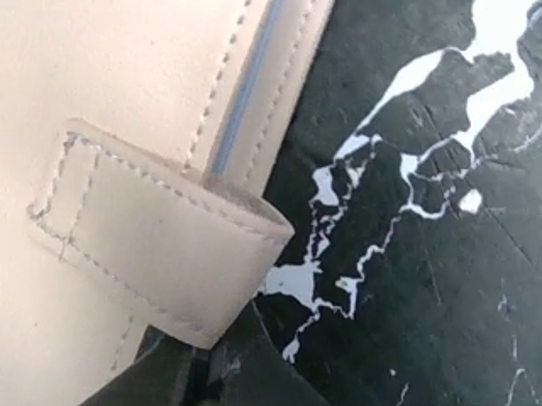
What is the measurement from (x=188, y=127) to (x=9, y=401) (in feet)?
0.194

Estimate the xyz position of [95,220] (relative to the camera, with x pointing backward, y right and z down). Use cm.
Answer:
(-11.6, -2.8, 0.3)

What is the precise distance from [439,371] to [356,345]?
17 mm

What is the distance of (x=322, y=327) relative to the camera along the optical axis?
0.149 m

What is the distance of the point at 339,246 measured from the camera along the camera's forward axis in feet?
0.485

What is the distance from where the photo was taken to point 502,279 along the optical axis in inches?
5.58

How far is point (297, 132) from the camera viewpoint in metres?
0.148

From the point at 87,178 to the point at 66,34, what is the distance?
0.025m

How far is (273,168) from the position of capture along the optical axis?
149 millimetres

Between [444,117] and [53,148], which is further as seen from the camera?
[444,117]

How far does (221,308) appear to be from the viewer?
11.1cm

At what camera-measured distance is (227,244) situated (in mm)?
109

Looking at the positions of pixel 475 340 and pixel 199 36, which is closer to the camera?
pixel 199 36

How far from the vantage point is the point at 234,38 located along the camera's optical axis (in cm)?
11.1

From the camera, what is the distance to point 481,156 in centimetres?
14.2

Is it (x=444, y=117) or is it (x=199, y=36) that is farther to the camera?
(x=444, y=117)

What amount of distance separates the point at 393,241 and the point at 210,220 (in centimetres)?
5.0

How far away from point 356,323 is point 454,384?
2.2 cm

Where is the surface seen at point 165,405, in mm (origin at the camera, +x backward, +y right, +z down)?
(-84, -12, 23)

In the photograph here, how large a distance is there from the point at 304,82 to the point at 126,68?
0.127 ft

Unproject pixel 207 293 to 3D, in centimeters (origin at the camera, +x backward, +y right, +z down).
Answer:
(-11.0, -1.0, 1.4)
